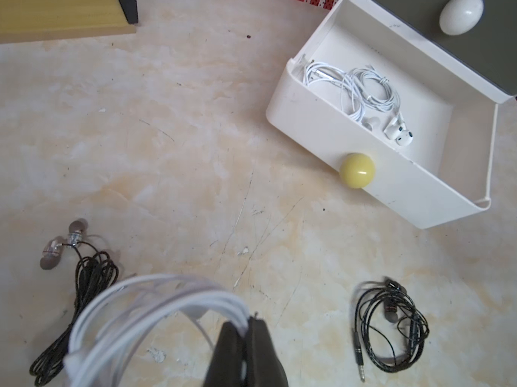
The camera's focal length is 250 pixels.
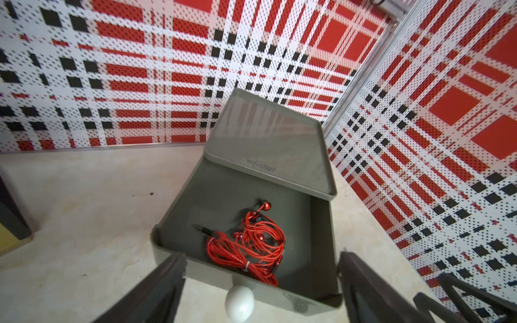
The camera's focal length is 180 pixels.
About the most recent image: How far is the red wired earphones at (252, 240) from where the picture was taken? The red wired earphones at (252, 240) sits 23.0 cm from the camera.
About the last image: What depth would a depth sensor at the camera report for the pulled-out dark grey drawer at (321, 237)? The distance between the lens and the pulled-out dark grey drawer at (321, 237) is 24.8 cm.
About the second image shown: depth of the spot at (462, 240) Along the camera's viewing axis, the spot at (462, 240) is 46.8 cm out.
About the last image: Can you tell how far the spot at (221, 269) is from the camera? The distance from the camera to the spot at (221, 269) is 16.3 cm.
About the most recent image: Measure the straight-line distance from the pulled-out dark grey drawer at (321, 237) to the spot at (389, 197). The Euclidean distance from the pulled-out dark grey drawer at (321, 237) to the spot at (389, 197) measures 49.8 cm.
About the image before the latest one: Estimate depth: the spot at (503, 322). From where the picture was taken, the spot at (503, 322) is about 34.7 cm away.
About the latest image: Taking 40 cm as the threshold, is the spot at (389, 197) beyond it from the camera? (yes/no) Yes.
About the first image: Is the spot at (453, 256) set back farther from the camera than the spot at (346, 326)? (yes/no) Yes.
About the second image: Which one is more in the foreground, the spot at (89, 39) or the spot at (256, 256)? For the spot at (89, 39) versus the spot at (256, 256), closer to the camera is the spot at (256, 256).
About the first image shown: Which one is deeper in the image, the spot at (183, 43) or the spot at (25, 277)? Between the spot at (25, 277) and the spot at (183, 43), the greater distance from the camera belongs to the spot at (183, 43).
